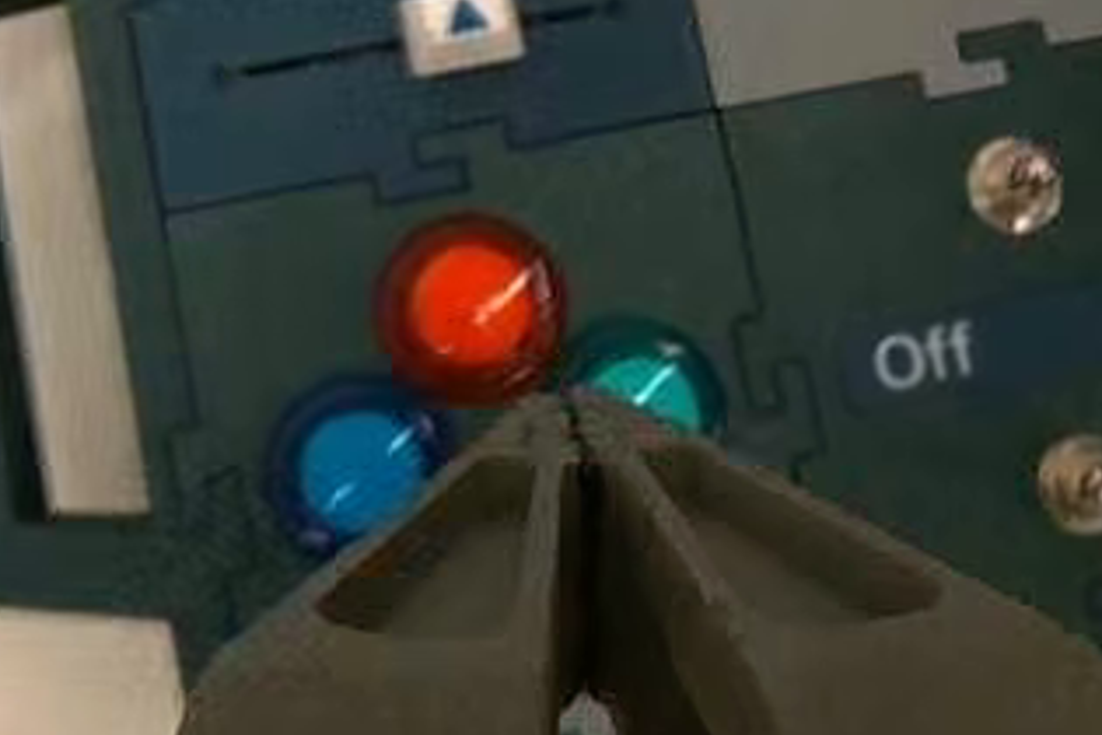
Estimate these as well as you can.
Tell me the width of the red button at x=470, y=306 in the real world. The red button at x=470, y=306: about 3.1 cm.
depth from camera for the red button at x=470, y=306 The red button at x=470, y=306 sits about 25.2 cm away.
